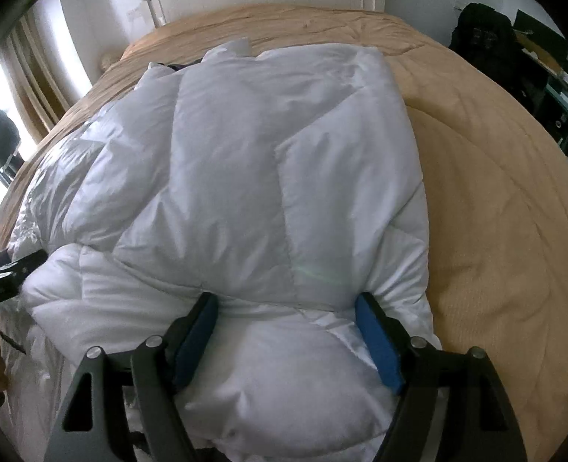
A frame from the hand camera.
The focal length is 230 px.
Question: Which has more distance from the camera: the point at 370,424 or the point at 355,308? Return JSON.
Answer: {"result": "point at 355,308"}

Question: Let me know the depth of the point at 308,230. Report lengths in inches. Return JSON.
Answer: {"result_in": 4.0}

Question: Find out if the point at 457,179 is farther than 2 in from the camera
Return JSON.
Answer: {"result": true}

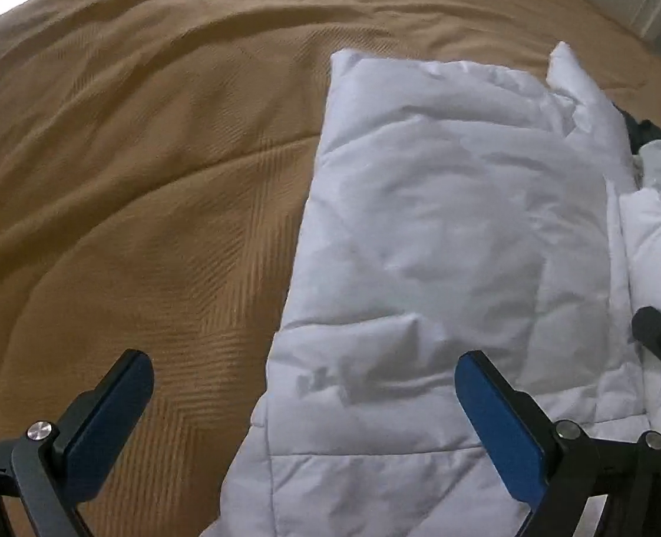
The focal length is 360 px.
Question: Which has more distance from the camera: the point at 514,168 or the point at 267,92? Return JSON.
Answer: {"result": "point at 267,92"}

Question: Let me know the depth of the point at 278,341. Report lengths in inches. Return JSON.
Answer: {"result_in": 4.8}

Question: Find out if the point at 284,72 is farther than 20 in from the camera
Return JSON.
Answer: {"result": false}

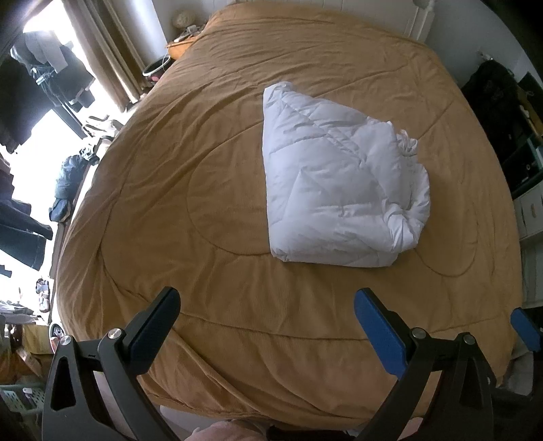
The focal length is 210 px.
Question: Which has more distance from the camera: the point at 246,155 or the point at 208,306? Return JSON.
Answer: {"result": "point at 246,155"}

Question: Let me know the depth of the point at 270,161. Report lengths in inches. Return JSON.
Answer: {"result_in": 14.8}

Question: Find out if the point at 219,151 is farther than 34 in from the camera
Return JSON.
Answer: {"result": false}

